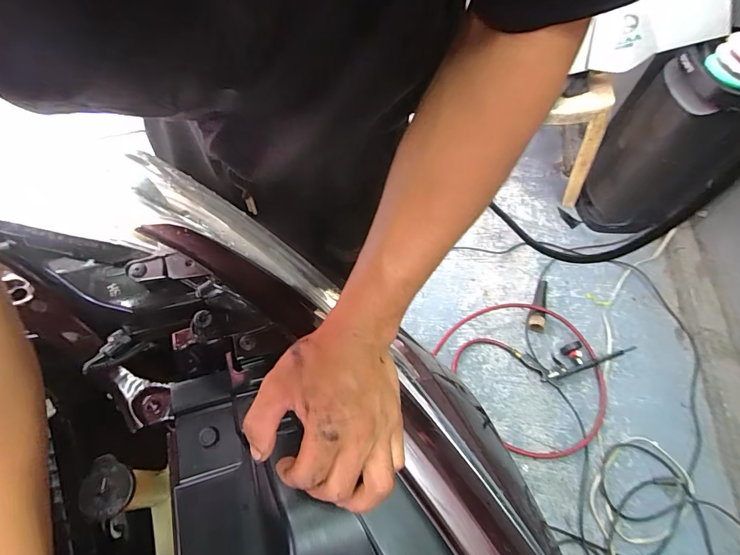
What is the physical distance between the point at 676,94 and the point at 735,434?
907 millimetres

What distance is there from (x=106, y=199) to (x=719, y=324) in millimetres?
1582

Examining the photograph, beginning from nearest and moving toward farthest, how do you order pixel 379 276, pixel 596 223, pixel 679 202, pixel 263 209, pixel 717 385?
pixel 379 276 → pixel 263 209 → pixel 717 385 → pixel 679 202 → pixel 596 223

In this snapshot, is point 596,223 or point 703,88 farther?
point 596,223

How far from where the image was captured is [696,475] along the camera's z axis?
1.007 m

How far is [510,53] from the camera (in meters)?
0.216

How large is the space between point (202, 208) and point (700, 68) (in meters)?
1.264

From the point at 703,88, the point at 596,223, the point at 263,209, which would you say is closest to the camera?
the point at 263,209

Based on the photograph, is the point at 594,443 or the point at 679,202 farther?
the point at 679,202

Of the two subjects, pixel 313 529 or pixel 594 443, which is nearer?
pixel 313 529

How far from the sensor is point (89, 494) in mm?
325

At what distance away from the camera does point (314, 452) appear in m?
0.260

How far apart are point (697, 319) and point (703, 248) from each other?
0.844 feet

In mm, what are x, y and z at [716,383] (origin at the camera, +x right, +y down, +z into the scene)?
(980, 301, 1113)

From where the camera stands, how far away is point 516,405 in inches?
43.70

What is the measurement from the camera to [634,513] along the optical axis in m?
0.962

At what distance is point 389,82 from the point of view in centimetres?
26.4

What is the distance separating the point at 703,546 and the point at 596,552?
27.1 cm

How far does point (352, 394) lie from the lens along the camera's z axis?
0.275 m

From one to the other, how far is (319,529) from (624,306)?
4.375 ft

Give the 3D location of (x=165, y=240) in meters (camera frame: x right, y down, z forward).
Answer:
(-0.189, -0.034, 0.364)

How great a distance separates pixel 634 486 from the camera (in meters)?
1.000

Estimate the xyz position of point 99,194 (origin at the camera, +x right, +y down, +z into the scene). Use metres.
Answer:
(-0.309, -0.095, 0.449)
